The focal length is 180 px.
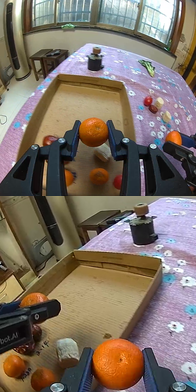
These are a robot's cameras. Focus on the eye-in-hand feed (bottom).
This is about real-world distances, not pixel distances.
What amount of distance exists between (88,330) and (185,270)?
0.20 metres

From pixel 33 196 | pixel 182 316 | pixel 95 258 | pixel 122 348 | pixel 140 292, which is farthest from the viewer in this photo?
pixel 33 196

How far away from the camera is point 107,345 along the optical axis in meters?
0.11

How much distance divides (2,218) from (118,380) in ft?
6.82

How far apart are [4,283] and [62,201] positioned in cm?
102.8

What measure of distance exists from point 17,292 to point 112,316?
5.510 feet

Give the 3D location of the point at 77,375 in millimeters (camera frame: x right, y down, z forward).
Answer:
(-11, 42, 87)

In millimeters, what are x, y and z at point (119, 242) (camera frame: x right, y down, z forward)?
(53, -130, 444)

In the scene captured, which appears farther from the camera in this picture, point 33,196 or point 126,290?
point 33,196

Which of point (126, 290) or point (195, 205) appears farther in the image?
point (195, 205)

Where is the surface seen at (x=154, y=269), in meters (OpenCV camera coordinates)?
(0.094, -0.042, 0.295)

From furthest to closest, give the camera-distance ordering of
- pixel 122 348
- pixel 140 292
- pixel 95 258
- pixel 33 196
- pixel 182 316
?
pixel 33 196
pixel 95 258
pixel 140 292
pixel 182 316
pixel 122 348

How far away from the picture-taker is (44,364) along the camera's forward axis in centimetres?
23.5

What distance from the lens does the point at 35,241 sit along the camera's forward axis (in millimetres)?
2136

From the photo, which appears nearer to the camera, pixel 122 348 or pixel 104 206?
pixel 122 348

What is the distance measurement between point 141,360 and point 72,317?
19.7cm

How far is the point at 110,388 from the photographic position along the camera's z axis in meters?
0.10

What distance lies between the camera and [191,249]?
0.34 meters

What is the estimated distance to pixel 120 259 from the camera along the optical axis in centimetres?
33.2

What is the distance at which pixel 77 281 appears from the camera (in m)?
0.36

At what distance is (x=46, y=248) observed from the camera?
228.1 centimetres

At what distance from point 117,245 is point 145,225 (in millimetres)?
88

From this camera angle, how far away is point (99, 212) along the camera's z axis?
5.731 feet
